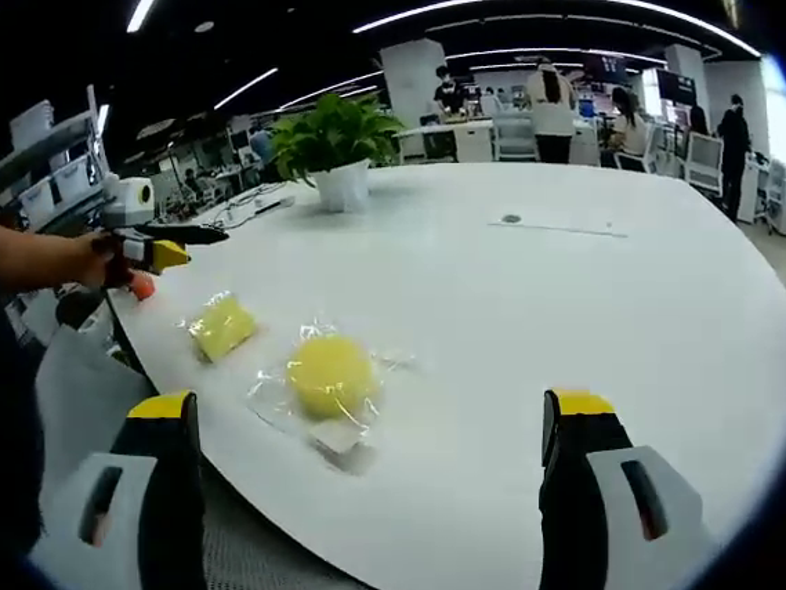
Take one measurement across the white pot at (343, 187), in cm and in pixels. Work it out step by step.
Physical size ≈ 12.9 cm
Opposite edges: (320, 196), (366, 184)
Size in pixels = √((366 − 320)² + (196 − 184)²) = 48 px
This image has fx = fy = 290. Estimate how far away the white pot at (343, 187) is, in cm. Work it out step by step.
Depth = focal length × physical size ÷ size in pixels = 290 × 12.9 ÷ 48 = 77.9 cm
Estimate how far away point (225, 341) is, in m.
0.35
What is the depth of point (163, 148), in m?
4.56
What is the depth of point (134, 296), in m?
0.65
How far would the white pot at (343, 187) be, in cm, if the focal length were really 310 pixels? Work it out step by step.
Depth = focal length × physical size ÷ size in pixels = 310 × 12.9 ÷ 48 = 83.3 cm
